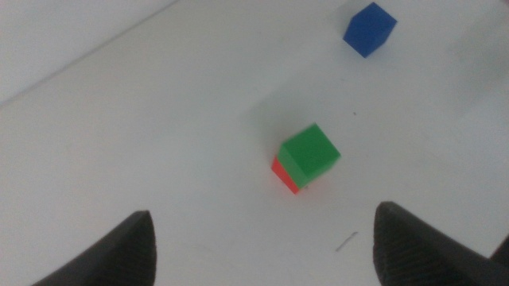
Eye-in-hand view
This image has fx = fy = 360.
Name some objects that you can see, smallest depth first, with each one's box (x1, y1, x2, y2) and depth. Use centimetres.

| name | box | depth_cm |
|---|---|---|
| green cube | [277, 123, 340, 188] | 40.2 |
| blue cube | [344, 2, 397, 58] | 54.6 |

